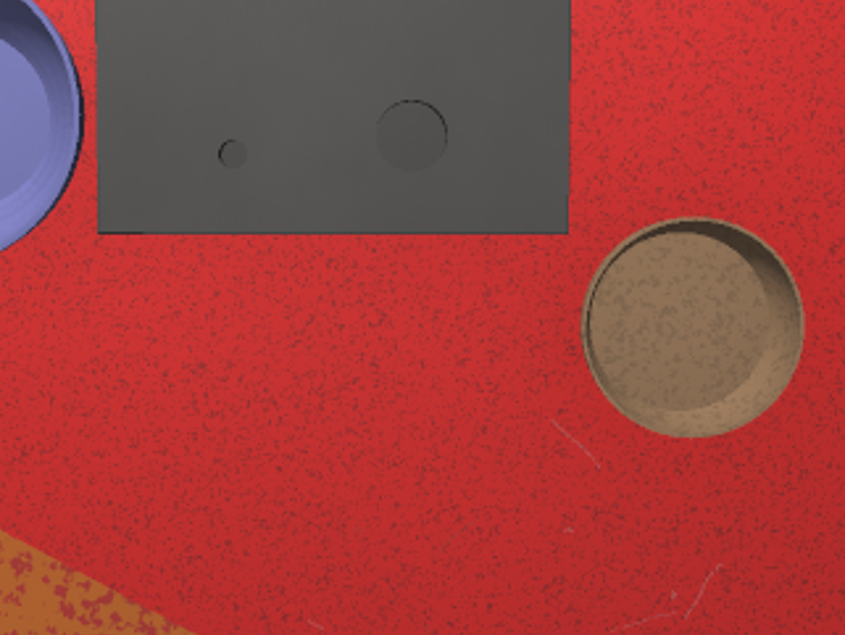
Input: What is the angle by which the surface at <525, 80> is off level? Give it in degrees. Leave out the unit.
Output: 0
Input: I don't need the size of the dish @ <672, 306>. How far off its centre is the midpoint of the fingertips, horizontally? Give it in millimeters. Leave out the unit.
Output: 107
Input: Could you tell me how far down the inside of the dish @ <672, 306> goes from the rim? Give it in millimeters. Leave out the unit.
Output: 17
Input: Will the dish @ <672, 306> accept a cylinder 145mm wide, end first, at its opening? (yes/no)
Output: No.
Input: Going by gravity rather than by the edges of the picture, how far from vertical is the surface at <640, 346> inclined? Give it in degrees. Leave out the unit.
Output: 90
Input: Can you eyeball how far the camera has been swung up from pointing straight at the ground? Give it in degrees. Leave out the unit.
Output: 7
